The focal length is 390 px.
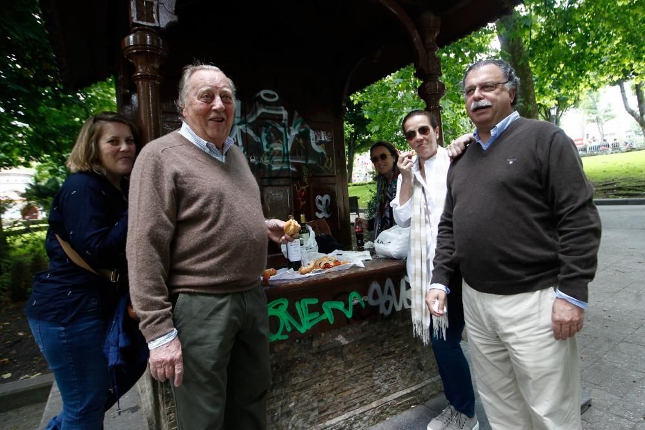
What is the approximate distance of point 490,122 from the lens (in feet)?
6.59

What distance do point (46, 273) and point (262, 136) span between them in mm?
3147

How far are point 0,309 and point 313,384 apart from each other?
808 cm

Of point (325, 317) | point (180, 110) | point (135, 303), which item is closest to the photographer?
point (135, 303)

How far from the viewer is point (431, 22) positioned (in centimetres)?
375

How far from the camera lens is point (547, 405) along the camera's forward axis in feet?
5.98

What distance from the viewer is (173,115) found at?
4.28 m

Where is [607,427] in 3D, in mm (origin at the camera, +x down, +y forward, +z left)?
(1498, 2752, -2011)

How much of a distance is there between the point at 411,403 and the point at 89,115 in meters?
7.76

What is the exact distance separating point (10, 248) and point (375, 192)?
920 centimetres

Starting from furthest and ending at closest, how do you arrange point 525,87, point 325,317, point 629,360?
point 525,87
point 629,360
point 325,317

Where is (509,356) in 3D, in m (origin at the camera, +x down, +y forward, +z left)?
(0.72, 1.99, -0.95)

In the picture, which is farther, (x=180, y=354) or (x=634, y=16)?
(x=634, y=16)

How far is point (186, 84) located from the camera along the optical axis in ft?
6.23

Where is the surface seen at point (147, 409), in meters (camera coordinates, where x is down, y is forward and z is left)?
(1.53, 3.08, 1.38)

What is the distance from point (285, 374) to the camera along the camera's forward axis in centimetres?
269

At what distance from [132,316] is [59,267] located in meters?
0.44

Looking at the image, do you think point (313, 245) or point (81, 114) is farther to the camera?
point (81, 114)

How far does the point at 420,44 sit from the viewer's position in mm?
3744

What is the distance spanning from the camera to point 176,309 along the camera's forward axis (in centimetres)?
175

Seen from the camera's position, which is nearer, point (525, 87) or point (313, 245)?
point (313, 245)

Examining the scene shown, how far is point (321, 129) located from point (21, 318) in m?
6.81

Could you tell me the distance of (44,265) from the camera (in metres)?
8.55
